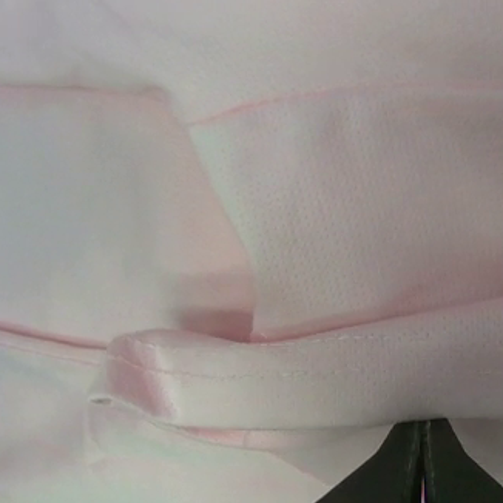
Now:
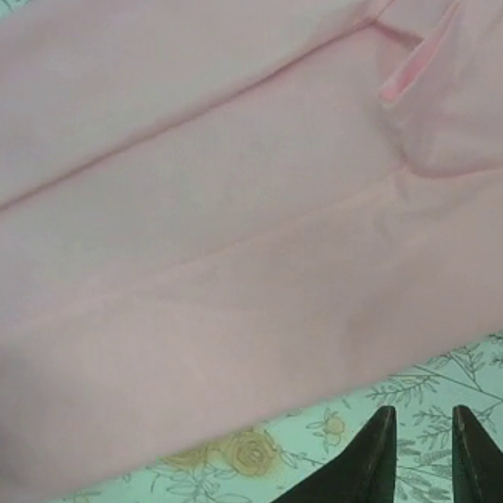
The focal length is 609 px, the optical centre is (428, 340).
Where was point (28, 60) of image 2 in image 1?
out of view
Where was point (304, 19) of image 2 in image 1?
out of view
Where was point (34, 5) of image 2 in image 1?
out of view
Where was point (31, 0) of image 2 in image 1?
out of view
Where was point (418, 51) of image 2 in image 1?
out of view
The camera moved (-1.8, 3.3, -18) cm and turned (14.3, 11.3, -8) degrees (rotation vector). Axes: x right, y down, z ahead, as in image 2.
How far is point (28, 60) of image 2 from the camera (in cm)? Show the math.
Match in image 1: out of view, so can't triangulate
Depth by eye ~ 33.2 cm
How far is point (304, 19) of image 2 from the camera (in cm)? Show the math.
Match in image 1: out of view, so can't triangulate
Depth by eye ~ 32.0 cm
